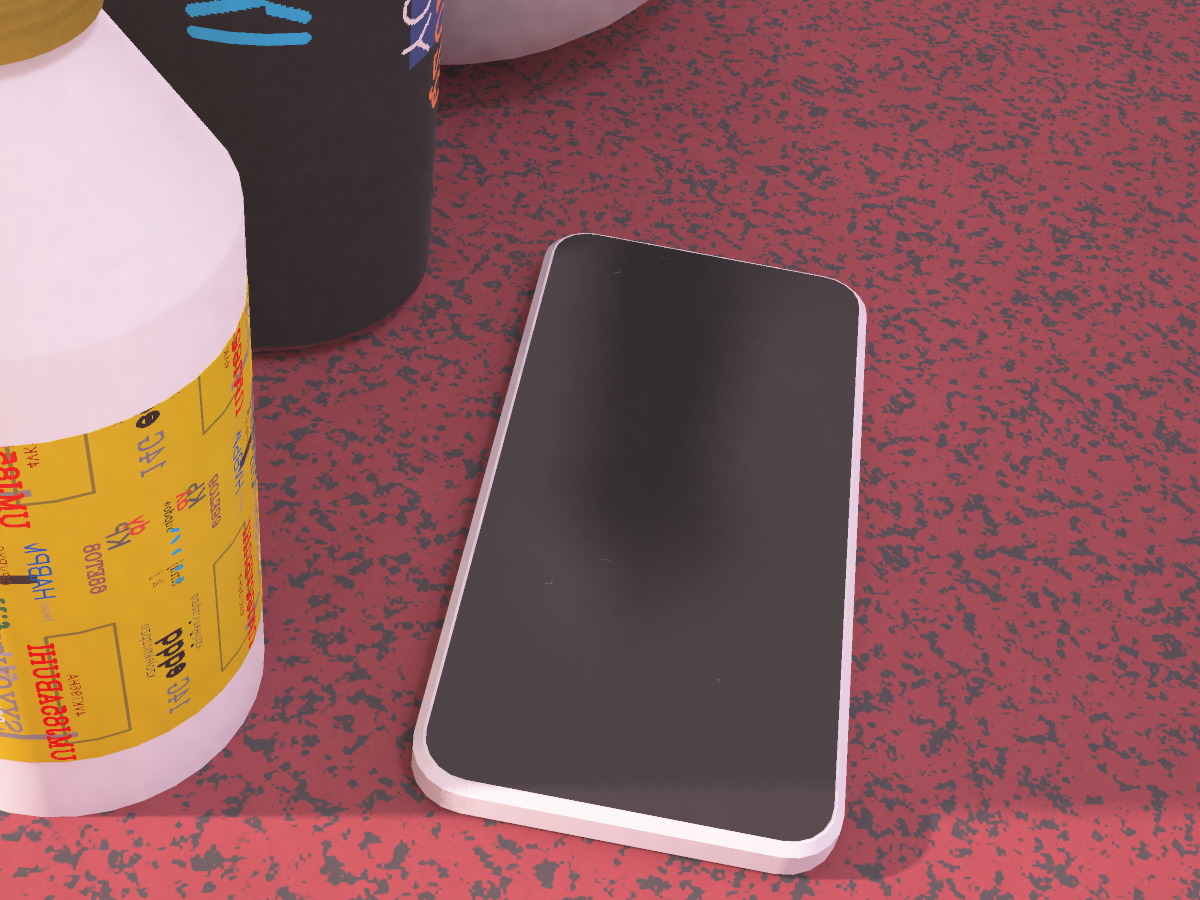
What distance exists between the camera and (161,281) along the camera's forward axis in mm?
189

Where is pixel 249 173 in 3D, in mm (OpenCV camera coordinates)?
(-62, -49, 287)

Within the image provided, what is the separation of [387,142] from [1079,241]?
6.88 inches

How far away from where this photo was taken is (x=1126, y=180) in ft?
1.322

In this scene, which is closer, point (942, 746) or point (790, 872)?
point (790, 872)

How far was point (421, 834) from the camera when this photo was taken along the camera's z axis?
25.3 cm

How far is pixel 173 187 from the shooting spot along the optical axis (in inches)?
7.52

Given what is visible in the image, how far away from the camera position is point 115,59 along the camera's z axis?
0.186 meters

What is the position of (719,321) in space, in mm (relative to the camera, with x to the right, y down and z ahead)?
(25, -26, 334)

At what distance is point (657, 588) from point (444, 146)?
0.143 metres

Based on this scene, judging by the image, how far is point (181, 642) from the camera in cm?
23.1

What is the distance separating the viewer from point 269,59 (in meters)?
0.271

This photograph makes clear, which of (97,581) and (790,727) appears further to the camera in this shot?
(790,727)

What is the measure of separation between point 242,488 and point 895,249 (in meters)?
0.192

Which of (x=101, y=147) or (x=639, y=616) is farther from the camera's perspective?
(x=639, y=616)

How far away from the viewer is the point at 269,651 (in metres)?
0.273

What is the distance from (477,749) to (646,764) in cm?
2.7
